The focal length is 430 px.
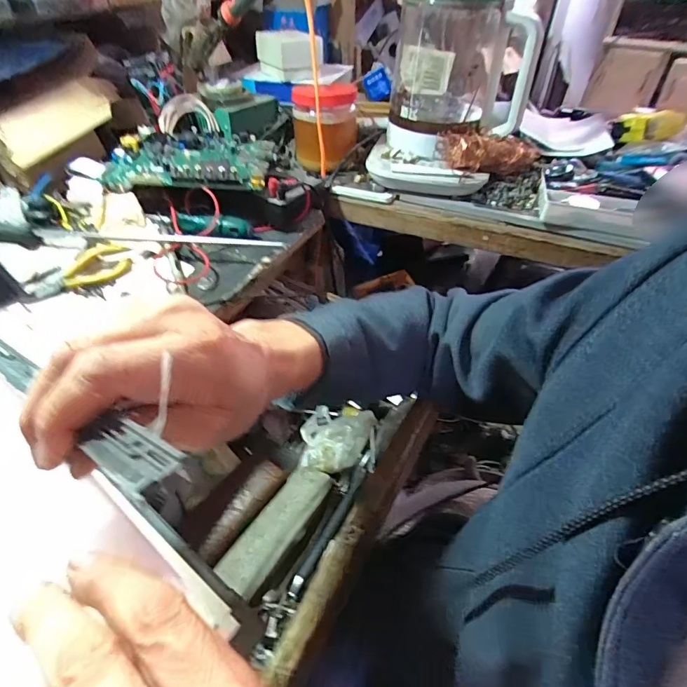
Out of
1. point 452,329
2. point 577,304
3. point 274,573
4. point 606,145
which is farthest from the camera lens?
point 606,145

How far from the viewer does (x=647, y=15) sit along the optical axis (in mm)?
2054

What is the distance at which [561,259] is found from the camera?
531 millimetres

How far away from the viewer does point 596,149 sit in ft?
2.00

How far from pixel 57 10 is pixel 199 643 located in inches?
27.71

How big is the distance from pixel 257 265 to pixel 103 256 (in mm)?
174

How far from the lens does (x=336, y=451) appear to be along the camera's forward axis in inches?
19.46

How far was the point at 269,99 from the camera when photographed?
0.69m

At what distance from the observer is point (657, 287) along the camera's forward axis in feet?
0.74

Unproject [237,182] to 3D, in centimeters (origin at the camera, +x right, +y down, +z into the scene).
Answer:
(-12.7, -19.3, 51.6)

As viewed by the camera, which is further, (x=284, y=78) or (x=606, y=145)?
(x=284, y=78)

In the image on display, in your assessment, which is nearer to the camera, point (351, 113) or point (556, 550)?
point (556, 550)

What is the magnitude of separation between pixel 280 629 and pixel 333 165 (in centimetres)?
58.9

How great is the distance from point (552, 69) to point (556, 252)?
237.3 centimetres

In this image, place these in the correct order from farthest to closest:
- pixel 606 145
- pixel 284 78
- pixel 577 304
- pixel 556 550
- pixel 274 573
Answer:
1. pixel 284 78
2. pixel 606 145
3. pixel 274 573
4. pixel 577 304
5. pixel 556 550

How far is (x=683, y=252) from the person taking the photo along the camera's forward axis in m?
0.23

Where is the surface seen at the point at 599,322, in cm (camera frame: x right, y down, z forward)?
(14.7, -1.2, 24.8)

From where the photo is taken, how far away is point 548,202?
518 mm

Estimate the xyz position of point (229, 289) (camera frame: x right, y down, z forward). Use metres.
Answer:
(-0.124, -0.058, 0.468)

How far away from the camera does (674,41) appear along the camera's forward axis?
2037mm

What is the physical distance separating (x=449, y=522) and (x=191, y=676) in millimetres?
428

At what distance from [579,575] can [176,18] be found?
865 millimetres

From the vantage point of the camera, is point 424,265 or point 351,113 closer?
point 351,113
